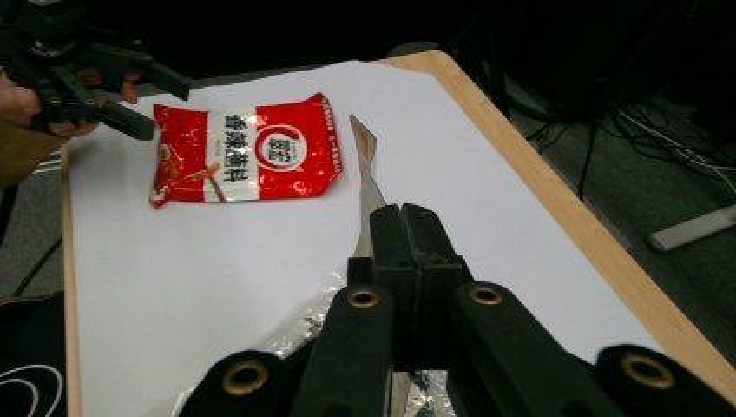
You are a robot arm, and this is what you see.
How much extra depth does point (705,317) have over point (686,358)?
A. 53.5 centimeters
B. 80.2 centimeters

B

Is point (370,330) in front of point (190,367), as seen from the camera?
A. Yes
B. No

A

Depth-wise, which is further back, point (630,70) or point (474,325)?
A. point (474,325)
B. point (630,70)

B

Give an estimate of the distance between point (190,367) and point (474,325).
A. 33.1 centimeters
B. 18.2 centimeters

A

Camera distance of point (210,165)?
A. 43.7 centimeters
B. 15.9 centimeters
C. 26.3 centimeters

A

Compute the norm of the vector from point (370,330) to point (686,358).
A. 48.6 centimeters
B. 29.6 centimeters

A

